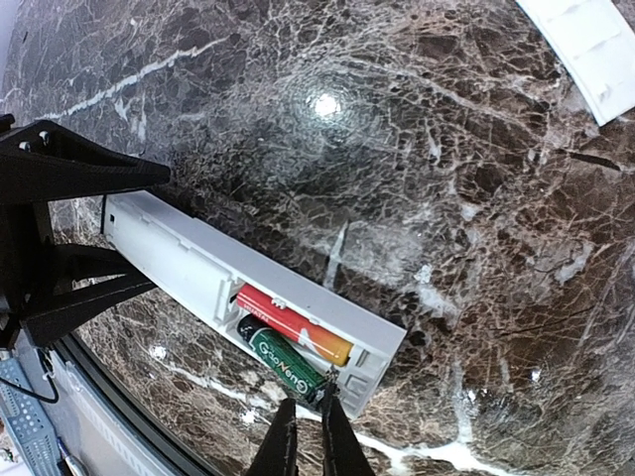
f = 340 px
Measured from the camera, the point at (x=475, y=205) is 9.3 cm away.
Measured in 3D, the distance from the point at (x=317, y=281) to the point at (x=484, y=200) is 6.5 cm.
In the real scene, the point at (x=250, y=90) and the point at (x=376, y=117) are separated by 5.4 cm, point to point.
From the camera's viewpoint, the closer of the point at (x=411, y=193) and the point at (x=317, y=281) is the point at (x=411, y=193).
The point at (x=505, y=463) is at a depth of 9.6 cm.
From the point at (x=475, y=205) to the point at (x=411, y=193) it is 2.1 cm.
